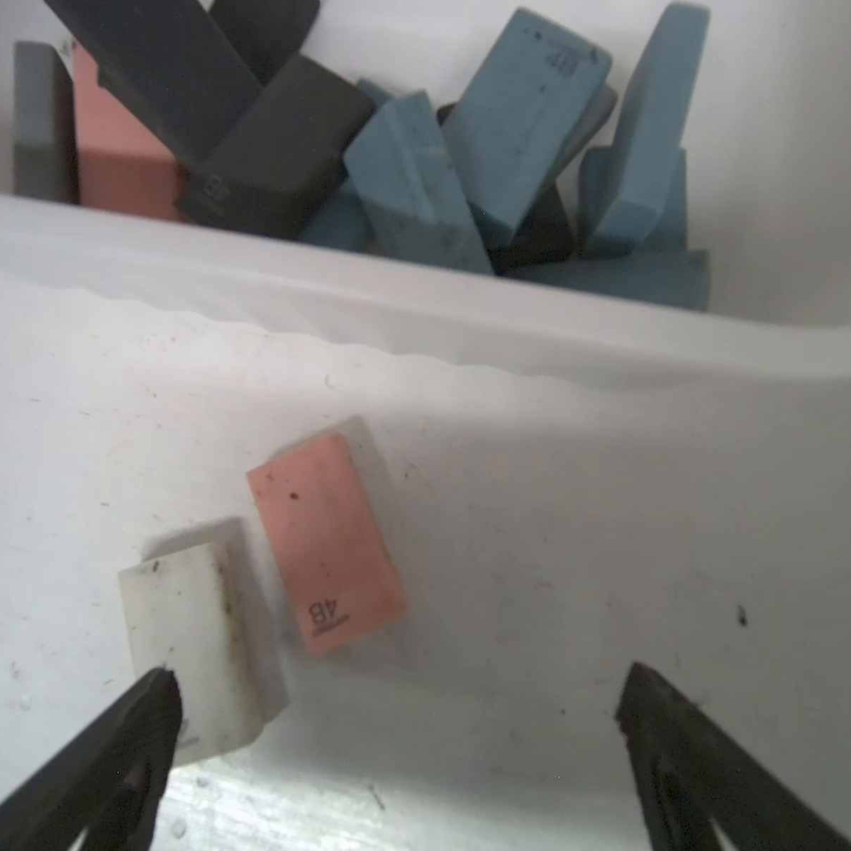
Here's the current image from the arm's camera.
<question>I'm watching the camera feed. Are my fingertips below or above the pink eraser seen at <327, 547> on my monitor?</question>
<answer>In the frame, the fingertips are below the pink eraser seen at <327, 547>.</answer>
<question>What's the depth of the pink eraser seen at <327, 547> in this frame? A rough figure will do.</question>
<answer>The camera is 114 millimeters from the pink eraser seen at <327, 547>.</answer>
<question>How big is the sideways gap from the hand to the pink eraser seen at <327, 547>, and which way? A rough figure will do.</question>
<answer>18 millimeters left, approximately.</answer>
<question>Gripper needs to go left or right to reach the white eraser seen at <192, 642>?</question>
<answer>Should be left.</answer>
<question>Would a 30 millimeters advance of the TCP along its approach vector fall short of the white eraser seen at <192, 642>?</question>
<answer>No.</answer>
